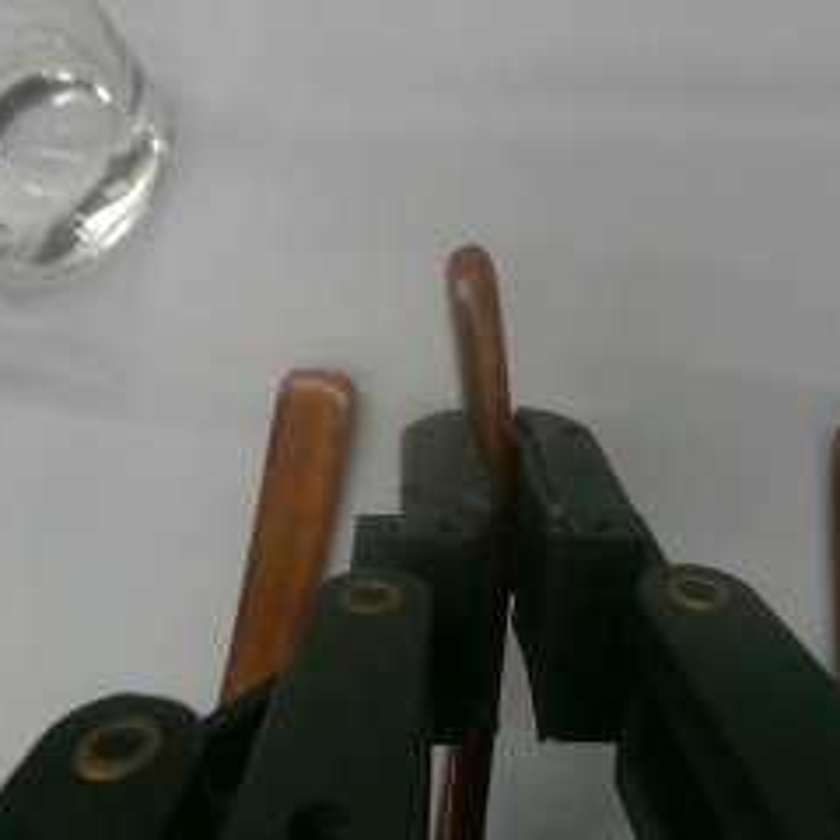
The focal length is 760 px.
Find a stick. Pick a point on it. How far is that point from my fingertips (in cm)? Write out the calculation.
Where the fingertips would meet: at (480, 466), depth ≈ 11.2 cm
Stick: at (302, 453), depth ≈ 14.6 cm
Forward = object depth - fingertip depth = 14.6 - 11.2 = 3.4 cm
Right of the fingertips ≈ -3.1 cm
Down from the fingertips ≈ 0.0 cm
Distance = √(forward² + right² + down²) = √(3.4² + (-3.1)² + 0.0²) = 4.6 cm
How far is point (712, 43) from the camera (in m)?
0.16
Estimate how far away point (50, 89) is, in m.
0.17
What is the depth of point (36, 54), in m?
0.17
